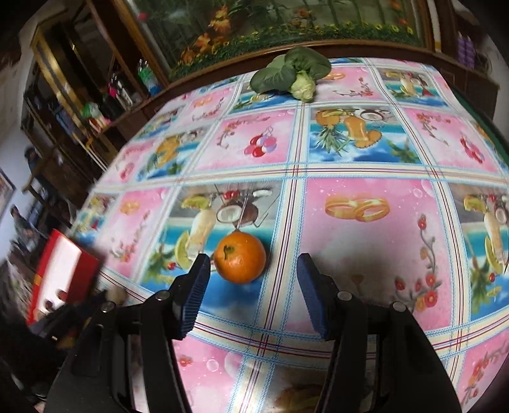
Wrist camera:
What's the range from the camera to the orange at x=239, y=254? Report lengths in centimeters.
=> Its depth is about 11.8 centimeters.
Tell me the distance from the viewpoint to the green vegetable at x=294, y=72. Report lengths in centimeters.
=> 24.0 centimeters from the camera.
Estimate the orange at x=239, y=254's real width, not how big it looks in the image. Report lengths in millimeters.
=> Close to 33 millimeters.
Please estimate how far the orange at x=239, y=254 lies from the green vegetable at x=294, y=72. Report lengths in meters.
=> About 0.276 meters apart.
